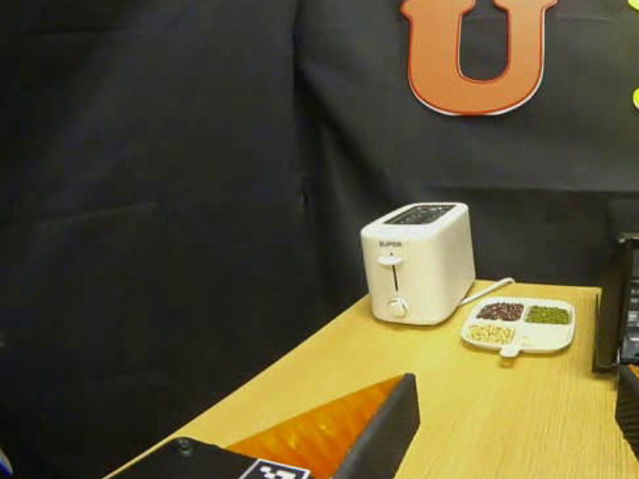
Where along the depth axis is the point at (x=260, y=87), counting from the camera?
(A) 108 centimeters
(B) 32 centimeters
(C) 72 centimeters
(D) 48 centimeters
(C) 72 centimeters

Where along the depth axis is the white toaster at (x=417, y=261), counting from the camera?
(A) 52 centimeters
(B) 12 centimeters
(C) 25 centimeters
(A) 52 centimeters

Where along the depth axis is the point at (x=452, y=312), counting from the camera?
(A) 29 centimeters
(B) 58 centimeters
(B) 58 centimeters

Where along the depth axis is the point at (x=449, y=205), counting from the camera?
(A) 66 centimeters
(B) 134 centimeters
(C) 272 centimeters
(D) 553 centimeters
(A) 66 centimeters

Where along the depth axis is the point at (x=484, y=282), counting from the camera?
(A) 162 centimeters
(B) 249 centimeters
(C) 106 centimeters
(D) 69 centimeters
(D) 69 centimeters

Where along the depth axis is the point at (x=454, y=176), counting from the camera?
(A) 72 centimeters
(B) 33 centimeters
(A) 72 centimeters

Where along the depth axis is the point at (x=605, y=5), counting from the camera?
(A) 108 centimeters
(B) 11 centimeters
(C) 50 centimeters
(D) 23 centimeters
(C) 50 centimeters

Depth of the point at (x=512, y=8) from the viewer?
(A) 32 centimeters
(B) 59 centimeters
(B) 59 centimeters

